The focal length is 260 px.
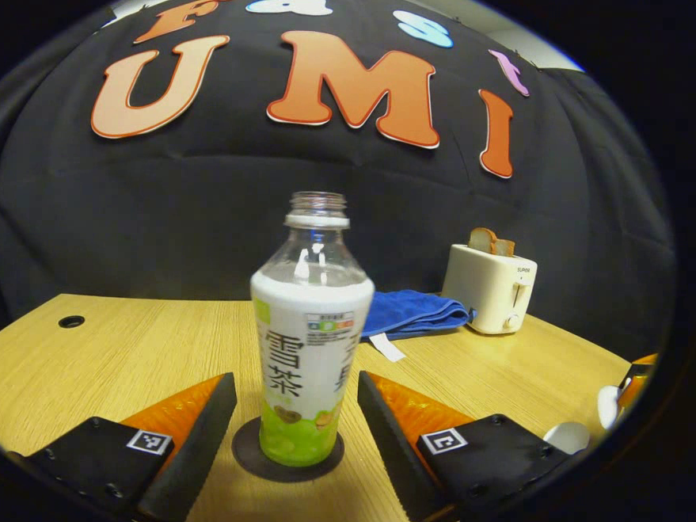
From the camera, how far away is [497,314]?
1.346 feet

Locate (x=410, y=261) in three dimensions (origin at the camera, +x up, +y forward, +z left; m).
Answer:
(-0.001, 0.559, -0.142)

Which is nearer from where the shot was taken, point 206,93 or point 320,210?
point 320,210

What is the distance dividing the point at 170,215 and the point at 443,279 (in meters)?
0.62

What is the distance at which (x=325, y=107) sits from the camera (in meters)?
0.37

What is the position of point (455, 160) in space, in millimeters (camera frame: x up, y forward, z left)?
(261, 513, -263)

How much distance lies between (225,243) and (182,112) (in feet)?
0.95

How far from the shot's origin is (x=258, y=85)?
0.33 m

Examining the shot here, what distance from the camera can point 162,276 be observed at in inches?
14.82

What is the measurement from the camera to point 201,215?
36.7 cm

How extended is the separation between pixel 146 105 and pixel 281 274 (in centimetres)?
48.8

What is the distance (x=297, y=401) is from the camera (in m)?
0.11

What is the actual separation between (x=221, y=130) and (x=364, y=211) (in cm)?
30.7

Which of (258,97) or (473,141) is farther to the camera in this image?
(473,141)

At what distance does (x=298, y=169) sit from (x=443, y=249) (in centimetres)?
38.4

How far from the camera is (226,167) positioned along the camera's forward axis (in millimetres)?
355

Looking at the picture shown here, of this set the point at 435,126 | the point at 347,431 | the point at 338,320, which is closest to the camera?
the point at 338,320

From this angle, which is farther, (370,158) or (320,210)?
(370,158)

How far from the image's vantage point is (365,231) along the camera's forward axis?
0.49 meters

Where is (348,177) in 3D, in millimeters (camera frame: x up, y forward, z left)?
(168, 433, -5)

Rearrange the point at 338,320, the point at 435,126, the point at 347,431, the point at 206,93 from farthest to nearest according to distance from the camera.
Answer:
the point at 435,126
the point at 206,93
the point at 347,431
the point at 338,320

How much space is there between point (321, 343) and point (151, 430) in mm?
88

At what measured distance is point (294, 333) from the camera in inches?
3.90
